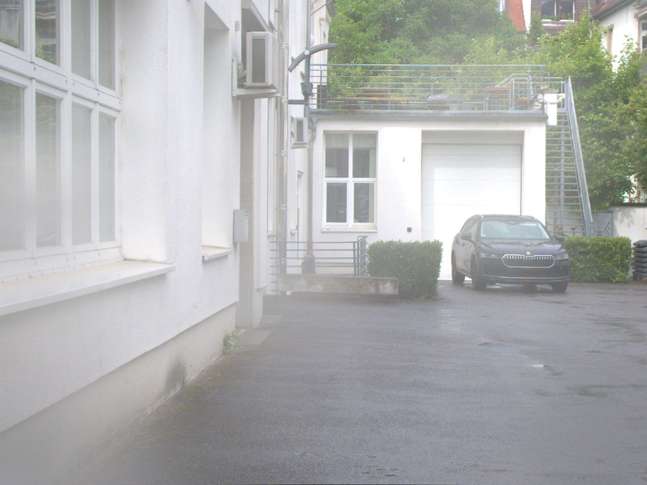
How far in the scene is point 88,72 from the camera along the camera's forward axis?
9679 millimetres

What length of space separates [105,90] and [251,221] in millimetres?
4807

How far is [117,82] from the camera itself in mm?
9717

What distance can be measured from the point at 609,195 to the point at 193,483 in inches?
1502

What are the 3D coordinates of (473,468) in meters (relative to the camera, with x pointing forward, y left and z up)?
(7.82, -0.84, -1.27)

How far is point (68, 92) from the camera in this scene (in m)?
7.90

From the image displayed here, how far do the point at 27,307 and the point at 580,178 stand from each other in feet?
126

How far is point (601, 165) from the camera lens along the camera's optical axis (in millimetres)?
43383

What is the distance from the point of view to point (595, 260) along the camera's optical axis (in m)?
30.9

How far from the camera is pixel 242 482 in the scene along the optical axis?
287 inches

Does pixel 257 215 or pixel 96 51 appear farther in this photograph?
pixel 257 215

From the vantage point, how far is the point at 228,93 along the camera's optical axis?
13.3 metres

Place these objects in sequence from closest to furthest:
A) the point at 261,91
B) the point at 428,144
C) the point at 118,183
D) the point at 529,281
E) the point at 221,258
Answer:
the point at 118,183, the point at 221,258, the point at 261,91, the point at 529,281, the point at 428,144

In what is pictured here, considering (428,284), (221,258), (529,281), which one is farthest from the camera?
(529,281)

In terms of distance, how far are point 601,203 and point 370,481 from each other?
30320 millimetres

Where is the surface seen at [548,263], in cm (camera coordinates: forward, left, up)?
(2619, -425, -40)

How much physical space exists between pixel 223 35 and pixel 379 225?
20737mm

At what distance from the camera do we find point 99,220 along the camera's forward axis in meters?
8.85

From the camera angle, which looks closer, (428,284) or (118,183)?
(118,183)

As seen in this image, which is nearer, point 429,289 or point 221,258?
point 221,258

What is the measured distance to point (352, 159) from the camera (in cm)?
3898

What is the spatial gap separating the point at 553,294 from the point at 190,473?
1878cm

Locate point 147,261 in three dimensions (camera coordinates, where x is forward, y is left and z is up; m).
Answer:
(9.74, 1.23, -0.13)
